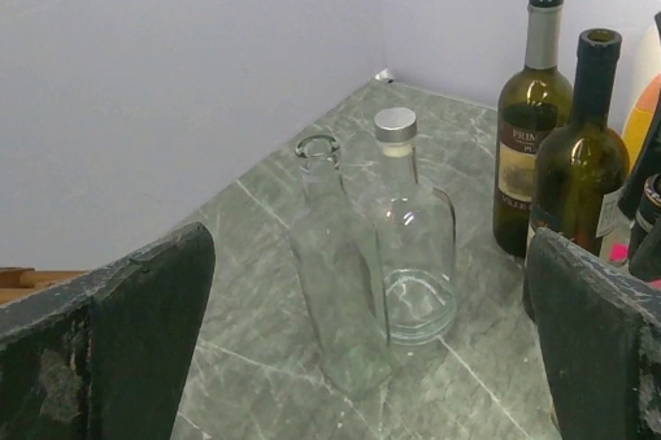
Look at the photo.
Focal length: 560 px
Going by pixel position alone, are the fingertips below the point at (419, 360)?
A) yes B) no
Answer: B) no
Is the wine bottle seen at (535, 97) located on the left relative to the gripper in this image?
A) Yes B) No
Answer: B) No
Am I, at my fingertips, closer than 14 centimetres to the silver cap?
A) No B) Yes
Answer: A) No
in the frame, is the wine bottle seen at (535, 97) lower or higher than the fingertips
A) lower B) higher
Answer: B) higher
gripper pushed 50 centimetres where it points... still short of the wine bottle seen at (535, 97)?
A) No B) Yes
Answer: A) No
